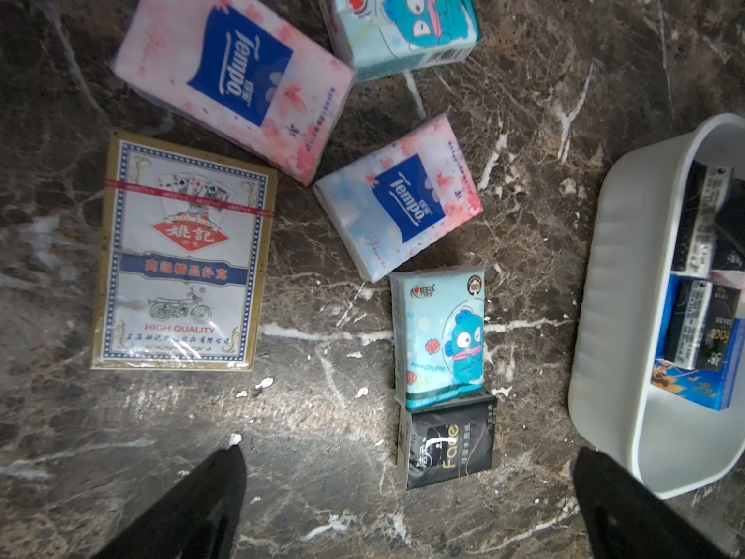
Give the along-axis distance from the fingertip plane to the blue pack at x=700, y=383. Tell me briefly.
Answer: About 6 inches along the axis.
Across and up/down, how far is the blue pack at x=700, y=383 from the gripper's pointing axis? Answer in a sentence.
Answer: To line the gripper up with the blue pack at x=700, y=383 in its own frame, it should move 9 inches right and 4 inches down.
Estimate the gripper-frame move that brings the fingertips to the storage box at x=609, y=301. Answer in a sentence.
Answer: Move 5 inches right, 1 inch down and 5 inches forward.
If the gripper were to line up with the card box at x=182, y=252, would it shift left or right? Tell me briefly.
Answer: Left!
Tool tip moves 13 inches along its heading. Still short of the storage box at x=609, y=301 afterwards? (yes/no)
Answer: no
